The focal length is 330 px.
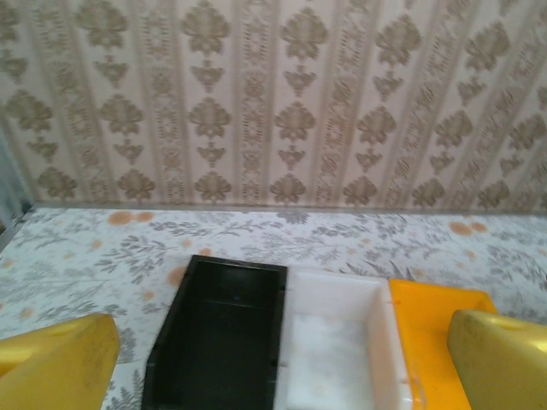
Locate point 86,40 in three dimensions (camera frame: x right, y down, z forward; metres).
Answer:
(-0.269, -0.234, 0.467)

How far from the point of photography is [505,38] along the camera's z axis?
49.7 centimetres

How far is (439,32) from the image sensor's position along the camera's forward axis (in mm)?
487

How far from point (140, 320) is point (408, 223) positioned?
47.7cm

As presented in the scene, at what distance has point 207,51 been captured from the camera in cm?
48.6

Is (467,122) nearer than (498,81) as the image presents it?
No

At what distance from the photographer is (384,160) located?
2.010ft

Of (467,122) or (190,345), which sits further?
(467,122)

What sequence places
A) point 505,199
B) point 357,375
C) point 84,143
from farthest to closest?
point 505,199, point 84,143, point 357,375

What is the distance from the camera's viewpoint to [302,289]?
42.6cm

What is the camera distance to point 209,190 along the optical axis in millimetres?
631

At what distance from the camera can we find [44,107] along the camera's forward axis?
52.0 centimetres

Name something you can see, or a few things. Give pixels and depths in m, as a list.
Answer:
- black bin [221, 342]: 0.395 m
- orange bin [427, 342]: 0.415 m
- white bin [342, 367]: 0.388 m

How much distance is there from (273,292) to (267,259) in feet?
0.342

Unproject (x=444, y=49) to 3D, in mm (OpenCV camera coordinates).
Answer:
(257, -238, 502)

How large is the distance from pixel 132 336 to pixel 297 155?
0.381m

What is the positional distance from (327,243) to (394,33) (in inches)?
13.28

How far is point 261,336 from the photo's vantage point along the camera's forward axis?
0.406 metres
